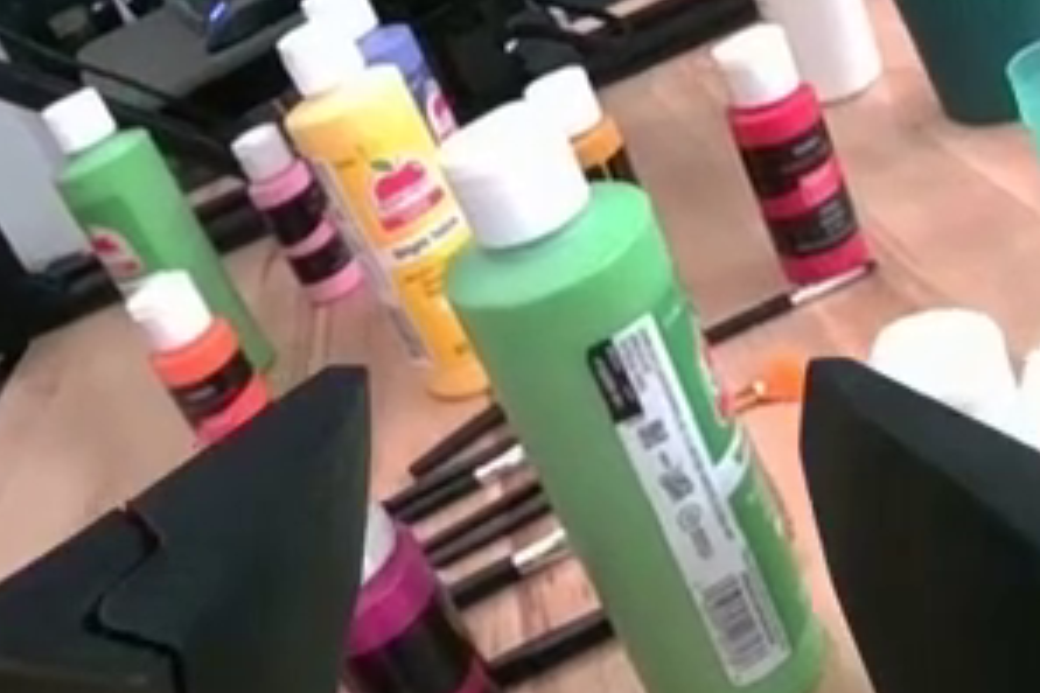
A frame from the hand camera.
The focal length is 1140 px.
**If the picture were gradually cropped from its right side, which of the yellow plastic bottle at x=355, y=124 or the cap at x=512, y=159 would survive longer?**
the yellow plastic bottle

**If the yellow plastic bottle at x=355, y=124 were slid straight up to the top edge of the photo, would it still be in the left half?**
yes

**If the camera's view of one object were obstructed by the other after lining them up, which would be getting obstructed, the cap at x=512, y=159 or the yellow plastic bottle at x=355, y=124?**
the yellow plastic bottle

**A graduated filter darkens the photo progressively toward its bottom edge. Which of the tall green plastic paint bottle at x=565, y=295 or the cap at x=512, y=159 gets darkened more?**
the tall green plastic paint bottle

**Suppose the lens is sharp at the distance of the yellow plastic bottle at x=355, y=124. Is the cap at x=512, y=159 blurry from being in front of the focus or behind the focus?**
in front of the focus

